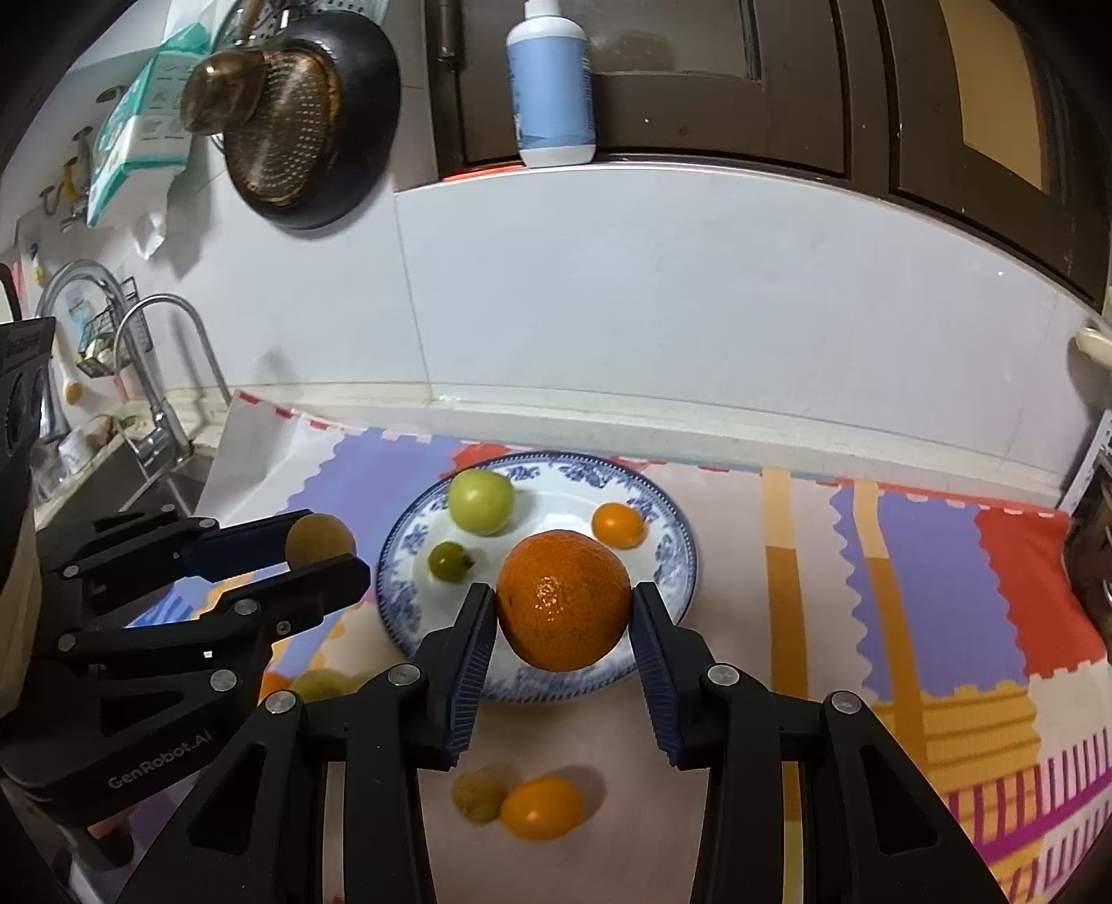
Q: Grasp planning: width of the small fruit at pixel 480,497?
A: I'd say 48 mm.
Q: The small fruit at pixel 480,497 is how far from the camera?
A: It's 290 mm away.
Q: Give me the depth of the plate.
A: Maybe 346 mm.
